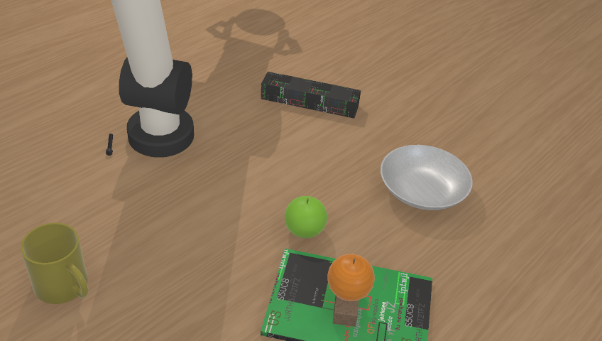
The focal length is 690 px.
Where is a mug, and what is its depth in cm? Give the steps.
Location: (60, 273)
Opposite edges: (45, 225), (64, 302)
Size in the image = sqrt((64 - 45)^2 + (302 - 225)^2) = 79 px
Actual size ≈ 11.9 cm
Depth = focal length * actual size / size in the image = 690 * 11.9 / 79 = 103.9 cm
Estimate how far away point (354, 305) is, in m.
1.022
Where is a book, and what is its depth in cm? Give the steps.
Location: (314, 302)
Opposite edges: (272, 292), (428, 323)
Size in the image = sqrt((428 - 272)^2 + (323 - 292)^2) = 159 px
Actual size ≈ 24.1 cm
Depth = focal length * actual size / size in the image = 690 * 24.1 / 159 = 104.6 cm
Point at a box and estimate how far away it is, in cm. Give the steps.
Location: (310, 94)
Opposite edges: (261, 84), (358, 104)
Size in the image = sqrt((358 - 261)^2 + (104 - 84)^2) = 99 px
Actual size ≈ 20.4 cm
Depth = focal length * actual size / size in the image = 690 * 20.4 / 99 = 142.2 cm
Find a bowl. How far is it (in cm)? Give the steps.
Location: (426, 177)
Opposite edges: (381, 168), (471, 186)
Size in the image = sqrt((471 - 381)^2 + (186 - 168)^2) = 92 px
Actual size ≈ 16.6 cm
Depth = focal length * actual size / size in the image = 690 * 16.6 / 92 = 124.5 cm
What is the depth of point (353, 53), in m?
1.602
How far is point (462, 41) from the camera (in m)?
1.674
